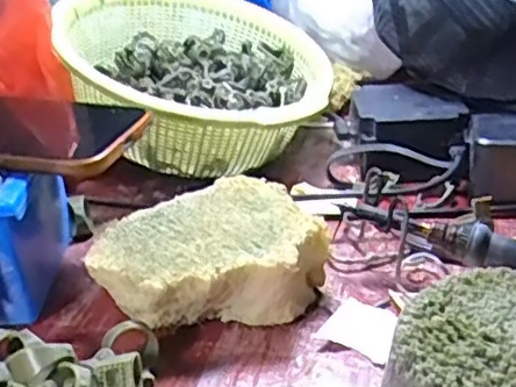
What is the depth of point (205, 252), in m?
0.36
